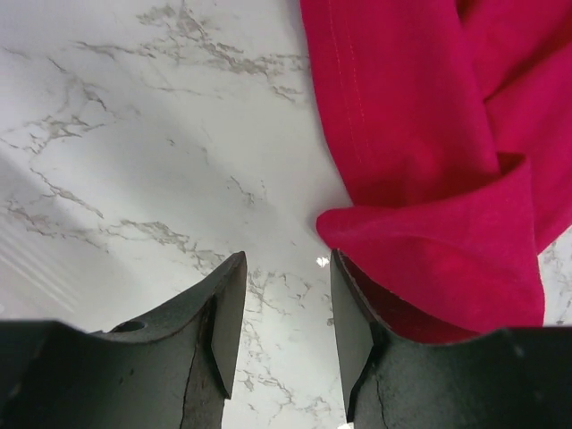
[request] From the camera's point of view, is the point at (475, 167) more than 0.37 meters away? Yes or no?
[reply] No.
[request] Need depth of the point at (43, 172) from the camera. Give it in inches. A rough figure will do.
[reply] Looks like 6 inches.
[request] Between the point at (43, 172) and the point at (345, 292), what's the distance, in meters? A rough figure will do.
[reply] About 0.15 meters, straight-line.
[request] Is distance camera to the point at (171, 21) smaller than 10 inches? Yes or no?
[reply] Yes.
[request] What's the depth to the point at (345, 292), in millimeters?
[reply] The depth is 112 millimeters.
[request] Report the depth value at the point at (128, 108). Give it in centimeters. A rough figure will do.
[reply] I'd say 16 centimeters.
